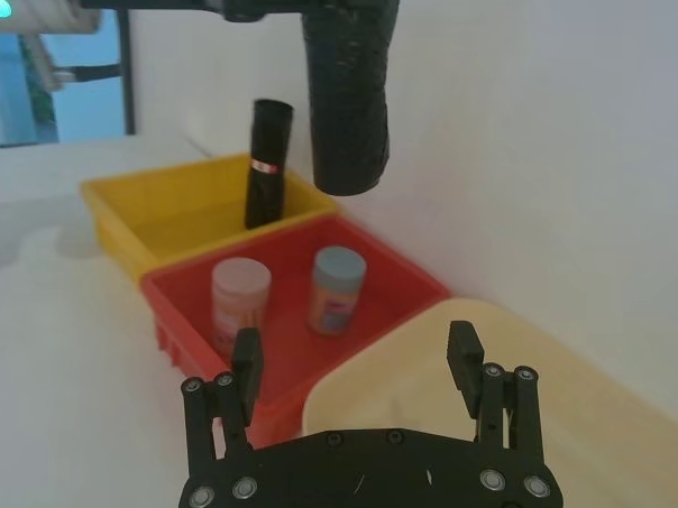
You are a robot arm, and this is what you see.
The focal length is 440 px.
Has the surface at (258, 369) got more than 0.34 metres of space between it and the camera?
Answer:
no
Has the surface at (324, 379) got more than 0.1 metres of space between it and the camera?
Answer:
yes
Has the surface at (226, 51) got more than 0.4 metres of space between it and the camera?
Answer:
yes
